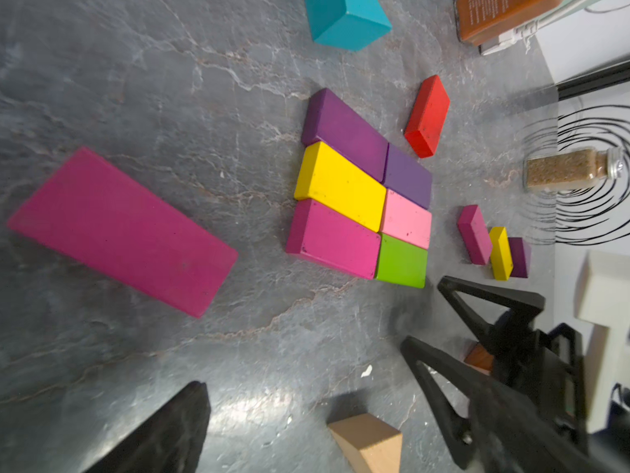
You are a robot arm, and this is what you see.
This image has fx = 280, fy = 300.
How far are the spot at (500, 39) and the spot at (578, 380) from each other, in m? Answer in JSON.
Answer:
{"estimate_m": 0.325}
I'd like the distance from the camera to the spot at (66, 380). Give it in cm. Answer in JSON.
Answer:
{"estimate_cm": 10.0}
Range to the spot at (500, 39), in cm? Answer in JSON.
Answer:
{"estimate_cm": 29.4}
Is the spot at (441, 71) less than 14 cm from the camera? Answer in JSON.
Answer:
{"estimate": false}
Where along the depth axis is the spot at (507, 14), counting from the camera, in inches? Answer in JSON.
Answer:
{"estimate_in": 9.8}
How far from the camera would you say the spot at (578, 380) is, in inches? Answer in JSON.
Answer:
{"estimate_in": 6.2}
